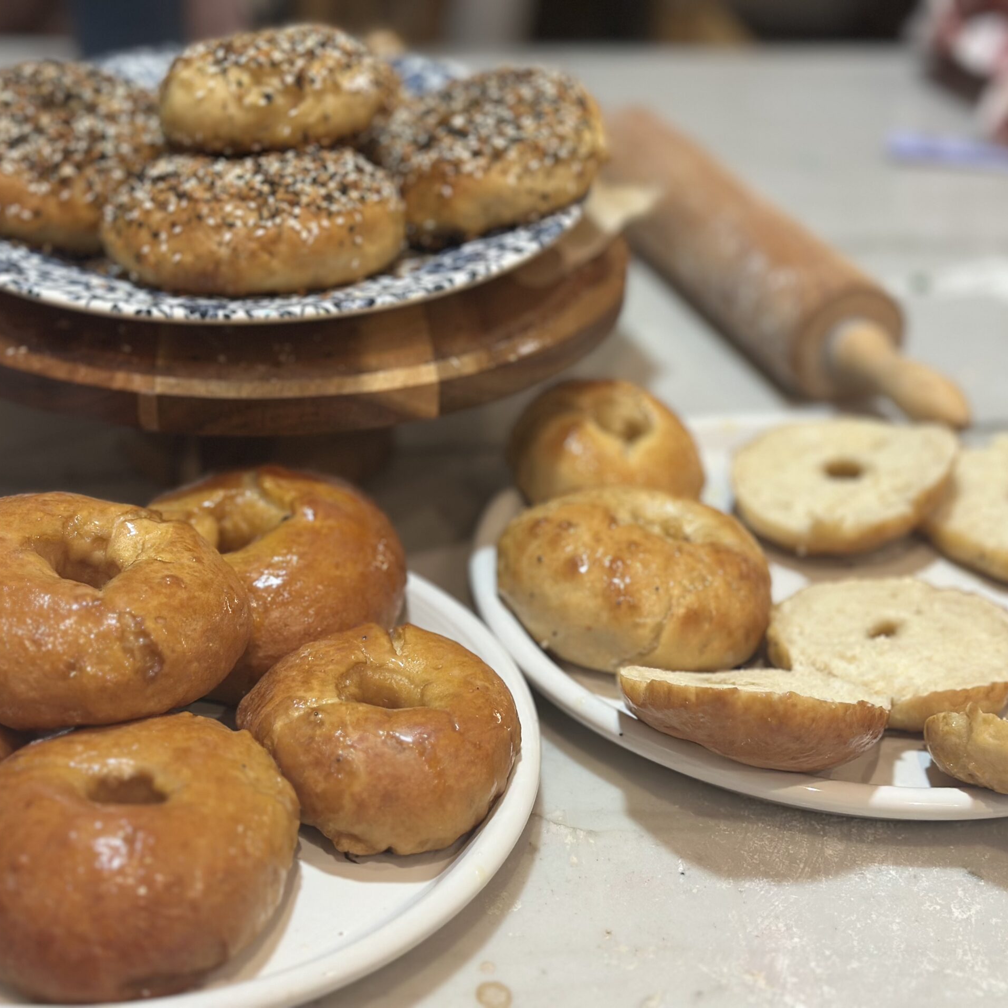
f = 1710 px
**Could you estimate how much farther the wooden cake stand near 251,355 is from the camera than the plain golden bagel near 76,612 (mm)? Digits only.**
120

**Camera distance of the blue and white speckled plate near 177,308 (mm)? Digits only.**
614

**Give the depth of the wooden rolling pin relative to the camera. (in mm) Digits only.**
830

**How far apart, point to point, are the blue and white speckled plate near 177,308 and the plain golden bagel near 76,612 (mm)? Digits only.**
144

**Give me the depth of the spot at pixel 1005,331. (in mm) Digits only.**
896

